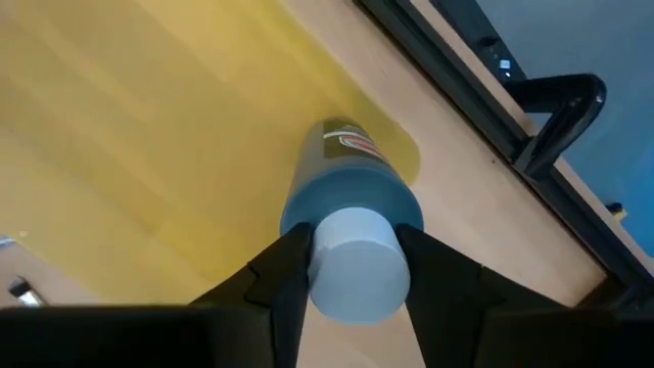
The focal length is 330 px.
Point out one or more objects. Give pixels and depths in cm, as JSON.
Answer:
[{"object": "blue-grey paint bottle", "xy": [351, 221], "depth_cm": 9.6}]

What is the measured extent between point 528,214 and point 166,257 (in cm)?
29.0

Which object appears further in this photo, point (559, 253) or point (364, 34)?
point (559, 253)

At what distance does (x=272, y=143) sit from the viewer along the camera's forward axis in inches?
9.40

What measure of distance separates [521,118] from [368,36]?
0.123 metres

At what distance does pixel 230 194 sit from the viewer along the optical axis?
0.245 meters

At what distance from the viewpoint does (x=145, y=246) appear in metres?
0.249

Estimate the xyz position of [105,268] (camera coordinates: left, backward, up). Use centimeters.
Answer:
(16.7, -25.0, -6.6)

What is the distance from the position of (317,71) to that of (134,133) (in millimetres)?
134

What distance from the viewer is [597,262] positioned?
286 mm

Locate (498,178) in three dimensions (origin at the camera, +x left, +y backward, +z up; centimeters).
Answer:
(-13.6, -26.0, 0.3)

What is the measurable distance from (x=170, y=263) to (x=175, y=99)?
0.123 meters

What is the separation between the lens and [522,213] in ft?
0.883

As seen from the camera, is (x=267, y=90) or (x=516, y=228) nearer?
(x=267, y=90)

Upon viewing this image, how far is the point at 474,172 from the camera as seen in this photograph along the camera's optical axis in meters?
0.257

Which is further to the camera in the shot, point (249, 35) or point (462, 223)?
point (462, 223)

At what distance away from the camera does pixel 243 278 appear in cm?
6.8

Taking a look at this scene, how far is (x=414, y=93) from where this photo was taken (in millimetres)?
239
